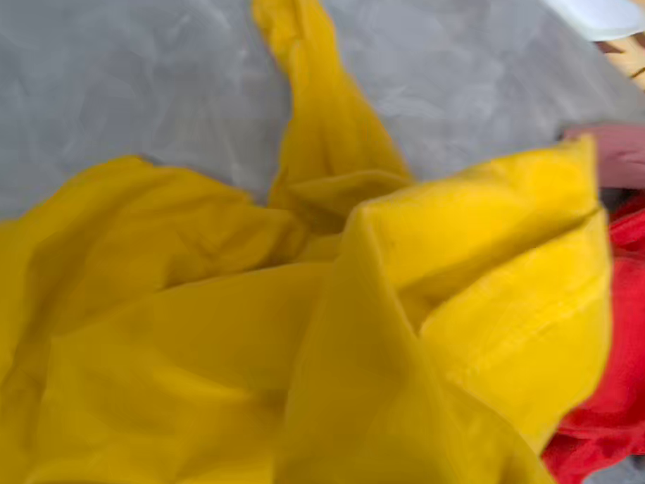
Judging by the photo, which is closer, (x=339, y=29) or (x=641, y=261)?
(x=641, y=261)

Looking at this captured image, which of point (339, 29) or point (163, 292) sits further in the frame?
point (339, 29)

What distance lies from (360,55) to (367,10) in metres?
0.044

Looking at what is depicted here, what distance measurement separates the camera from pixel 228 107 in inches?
12.14

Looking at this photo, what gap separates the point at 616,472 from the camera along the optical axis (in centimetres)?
32.3

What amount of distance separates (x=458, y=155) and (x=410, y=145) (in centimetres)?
4.4

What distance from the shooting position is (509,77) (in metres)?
0.427

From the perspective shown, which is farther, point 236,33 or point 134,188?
point 236,33

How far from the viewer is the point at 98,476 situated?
0.653ft

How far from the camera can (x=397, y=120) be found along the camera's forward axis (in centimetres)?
35.8

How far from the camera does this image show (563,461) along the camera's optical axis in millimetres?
261

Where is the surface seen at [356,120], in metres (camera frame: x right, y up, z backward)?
(0.023, 0.072, -0.309)

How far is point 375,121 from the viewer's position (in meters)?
0.316

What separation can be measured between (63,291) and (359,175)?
171mm

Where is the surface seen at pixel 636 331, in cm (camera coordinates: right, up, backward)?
(16.1, -4.3, -22.8)

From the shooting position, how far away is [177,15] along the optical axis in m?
0.318

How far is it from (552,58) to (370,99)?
0.226 meters

